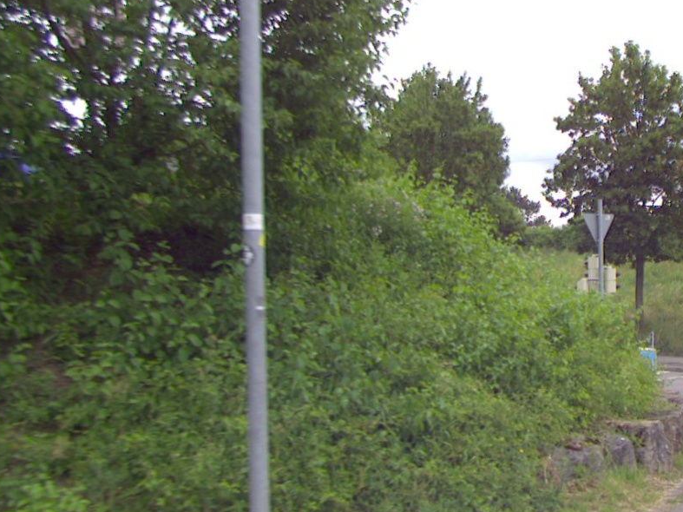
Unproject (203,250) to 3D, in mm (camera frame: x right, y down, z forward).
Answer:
(-1110, -36, 7554)

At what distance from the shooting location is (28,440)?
16.9ft

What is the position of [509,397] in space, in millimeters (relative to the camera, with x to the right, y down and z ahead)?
(1332, 1081, 6679)

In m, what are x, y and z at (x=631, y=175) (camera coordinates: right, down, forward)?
(11.70, -3.20, 33.80)

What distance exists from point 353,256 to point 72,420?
11.6 ft

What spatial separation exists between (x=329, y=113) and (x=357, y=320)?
164 cm

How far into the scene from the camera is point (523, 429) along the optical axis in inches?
253

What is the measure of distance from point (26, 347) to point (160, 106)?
2.44 metres

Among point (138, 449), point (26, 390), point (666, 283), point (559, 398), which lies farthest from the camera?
point (666, 283)

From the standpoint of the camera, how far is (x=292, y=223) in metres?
7.66

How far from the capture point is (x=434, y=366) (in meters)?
6.26

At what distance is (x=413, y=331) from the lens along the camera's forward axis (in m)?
6.82

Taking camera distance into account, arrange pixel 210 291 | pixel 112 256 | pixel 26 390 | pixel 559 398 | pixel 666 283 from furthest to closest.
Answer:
pixel 666 283 → pixel 112 256 → pixel 559 398 → pixel 210 291 → pixel 26 390

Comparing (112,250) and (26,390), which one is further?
(112,250)

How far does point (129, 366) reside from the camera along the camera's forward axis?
5.54 meters

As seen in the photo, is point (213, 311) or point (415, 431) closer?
point (415, 431)

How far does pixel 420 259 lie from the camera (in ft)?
28.6

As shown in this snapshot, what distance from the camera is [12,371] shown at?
5.52 metres

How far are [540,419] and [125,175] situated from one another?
3.59 meters

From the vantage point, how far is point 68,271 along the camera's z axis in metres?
6.84

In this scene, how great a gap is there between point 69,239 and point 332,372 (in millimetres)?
2418

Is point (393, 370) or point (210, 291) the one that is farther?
point (393, 370)

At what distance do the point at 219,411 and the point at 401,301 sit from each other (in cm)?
261
